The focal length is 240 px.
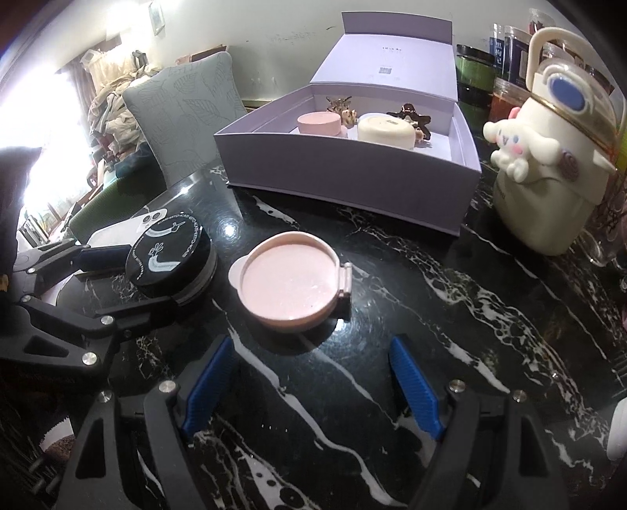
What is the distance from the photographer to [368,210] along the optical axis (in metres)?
0.186

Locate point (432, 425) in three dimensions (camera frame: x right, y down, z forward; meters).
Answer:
(0.040, 0.051, 0.060)

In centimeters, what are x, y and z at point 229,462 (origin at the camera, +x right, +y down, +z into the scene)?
(-4.3, 9.9, 9.1)

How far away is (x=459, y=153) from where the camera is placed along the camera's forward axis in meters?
0.185

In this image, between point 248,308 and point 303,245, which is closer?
point 248,308

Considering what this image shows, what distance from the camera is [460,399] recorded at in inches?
2.45

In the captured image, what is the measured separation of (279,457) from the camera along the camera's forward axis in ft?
0.304

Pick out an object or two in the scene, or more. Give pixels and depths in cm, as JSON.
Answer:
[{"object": "pink compact", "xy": [289, 282], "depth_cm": 12.9}]

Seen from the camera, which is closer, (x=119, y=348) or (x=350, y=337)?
(x=119, y=348)

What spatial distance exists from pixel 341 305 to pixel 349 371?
0.040 m

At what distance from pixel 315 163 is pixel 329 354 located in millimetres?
135

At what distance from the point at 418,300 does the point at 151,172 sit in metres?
0.966

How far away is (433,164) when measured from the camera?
12.9 centimetres

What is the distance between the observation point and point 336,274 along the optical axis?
12.7 cm

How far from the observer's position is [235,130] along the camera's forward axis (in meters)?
0.205

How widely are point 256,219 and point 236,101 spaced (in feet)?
2.727

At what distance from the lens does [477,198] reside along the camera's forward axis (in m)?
0.188

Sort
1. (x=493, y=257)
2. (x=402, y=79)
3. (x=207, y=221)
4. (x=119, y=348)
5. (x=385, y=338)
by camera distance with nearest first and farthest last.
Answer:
(x=119, y=348), (x=385, y=338), (x=493, y=257), (x=207, y=221), (x=402, y=79)
